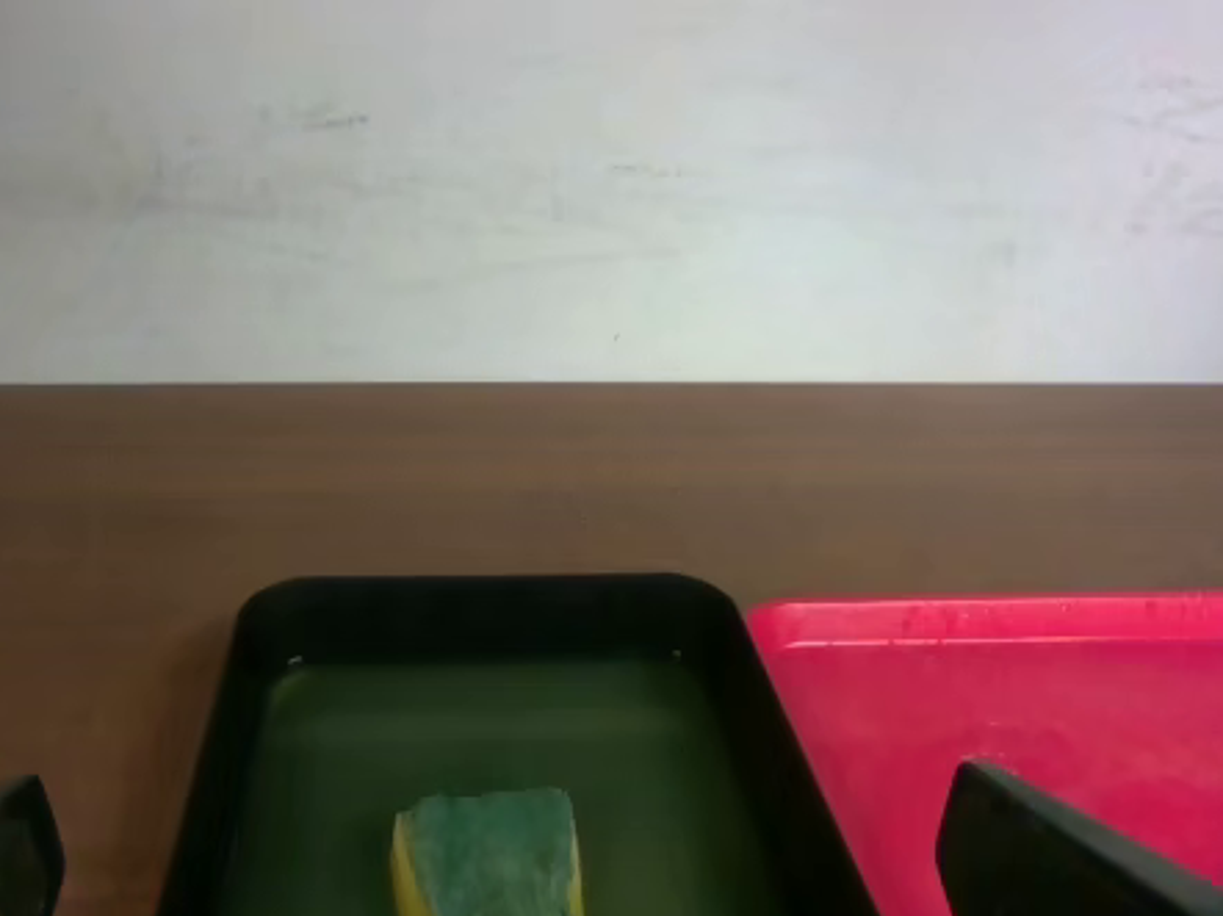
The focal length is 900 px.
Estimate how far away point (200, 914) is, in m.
0.25
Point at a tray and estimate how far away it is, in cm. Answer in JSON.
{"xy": [413, 687], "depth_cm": 35.6}
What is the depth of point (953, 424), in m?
0.60
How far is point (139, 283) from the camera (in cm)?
58.3
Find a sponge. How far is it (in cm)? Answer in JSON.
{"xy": [488, 884], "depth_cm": 25.1}
